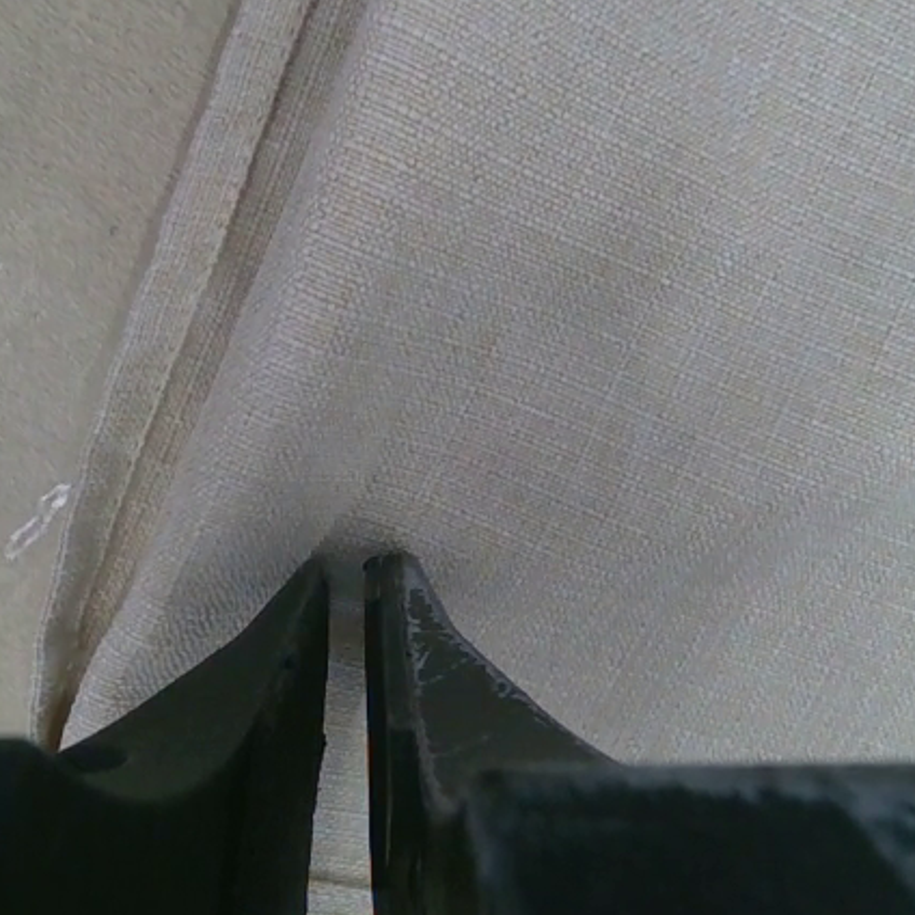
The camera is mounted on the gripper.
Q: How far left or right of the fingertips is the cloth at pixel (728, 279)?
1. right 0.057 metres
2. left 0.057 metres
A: 1.
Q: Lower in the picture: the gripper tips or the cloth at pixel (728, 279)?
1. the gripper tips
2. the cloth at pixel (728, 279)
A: 1.
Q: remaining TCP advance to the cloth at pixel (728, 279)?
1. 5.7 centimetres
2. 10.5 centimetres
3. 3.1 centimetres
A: 3.
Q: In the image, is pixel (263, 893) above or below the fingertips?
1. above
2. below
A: 2.
